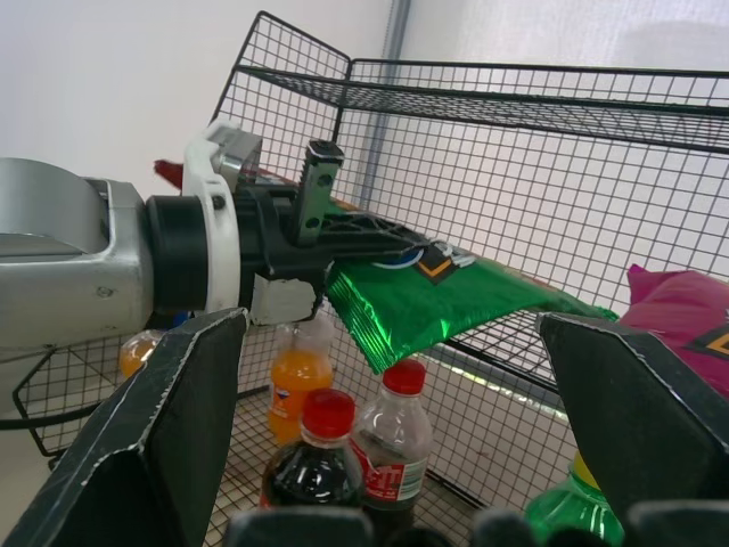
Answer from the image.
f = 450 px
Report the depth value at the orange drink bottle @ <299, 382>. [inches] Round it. 15
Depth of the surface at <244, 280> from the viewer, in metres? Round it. 0.18
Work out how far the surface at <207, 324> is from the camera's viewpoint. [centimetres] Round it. 9
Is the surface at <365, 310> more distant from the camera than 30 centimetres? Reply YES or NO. NO
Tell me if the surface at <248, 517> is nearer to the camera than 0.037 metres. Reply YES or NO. NO
